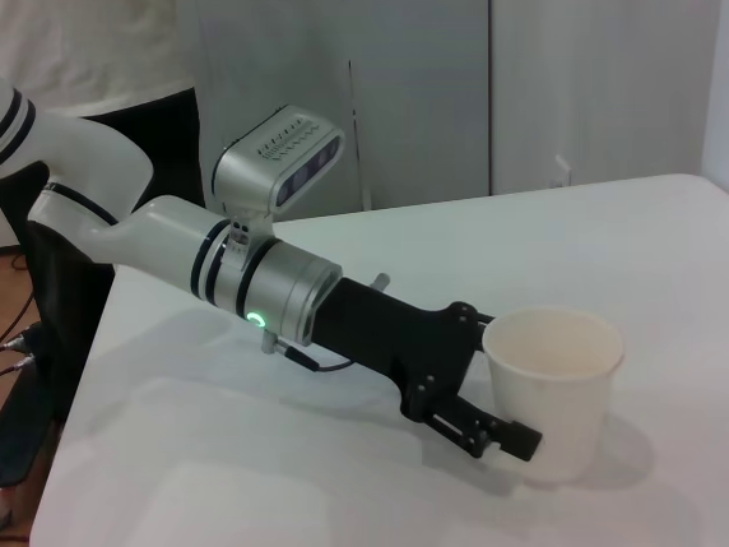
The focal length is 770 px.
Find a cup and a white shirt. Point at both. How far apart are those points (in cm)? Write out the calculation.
Cup: at (555, 356), depth ≈ 47.1 cm
White shirt: at (68, 14), depth ≈ 114.4 cm
Offset in the image plane ≈ 65.9 cm
Depth offset = 114.4 − 47.1 = 67.3 cm
Total distance = √(offset in the image plane² + depth offset²) = √(65.9² + 67.3²) = 94.2 cm
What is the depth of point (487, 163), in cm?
223.5
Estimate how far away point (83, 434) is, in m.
0.542
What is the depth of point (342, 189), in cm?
225.2
